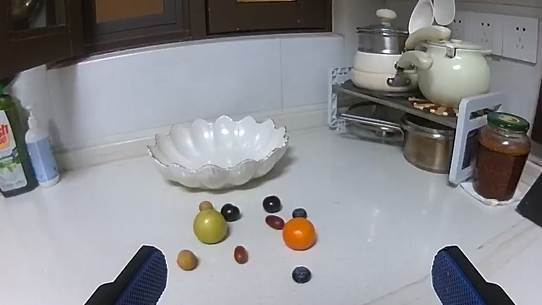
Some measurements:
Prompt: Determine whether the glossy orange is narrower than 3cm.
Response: no

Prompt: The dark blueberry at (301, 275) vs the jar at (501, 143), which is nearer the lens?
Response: the dark blueberry

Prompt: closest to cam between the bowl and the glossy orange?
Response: the glossy orange

